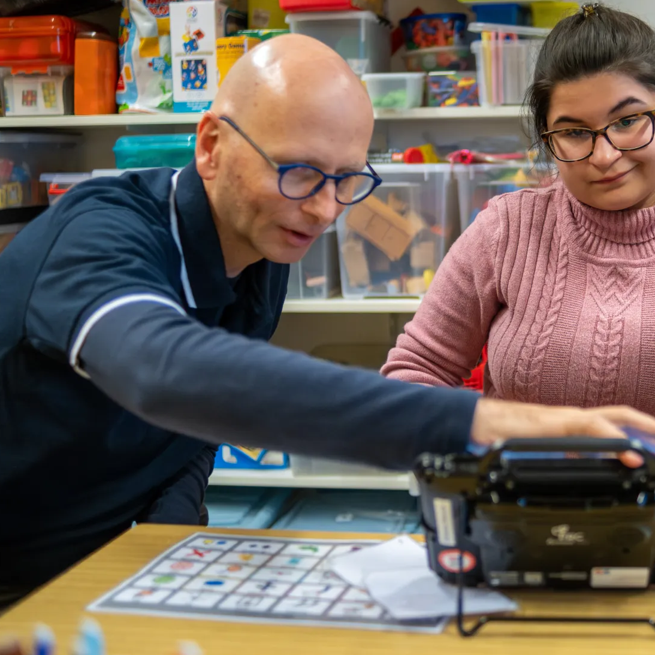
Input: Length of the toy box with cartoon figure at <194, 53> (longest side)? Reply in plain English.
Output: Roughly 0.7 feet at its longest.
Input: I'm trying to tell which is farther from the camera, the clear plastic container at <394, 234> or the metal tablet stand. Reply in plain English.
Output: The clear plastic container is deeper.
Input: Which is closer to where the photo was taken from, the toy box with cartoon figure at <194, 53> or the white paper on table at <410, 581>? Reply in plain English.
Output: The white paper on table sits closer.
